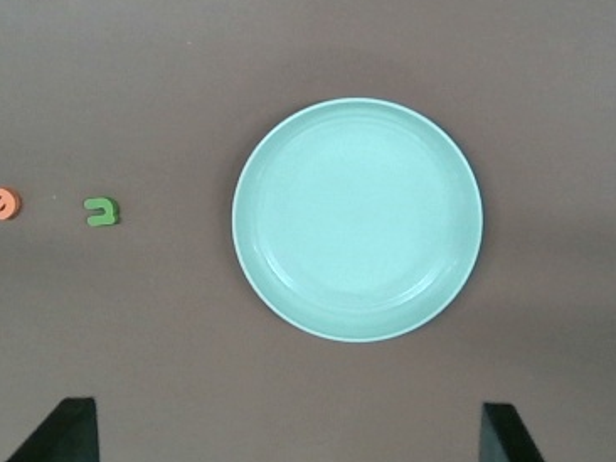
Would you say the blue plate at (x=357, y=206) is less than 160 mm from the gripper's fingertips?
No.

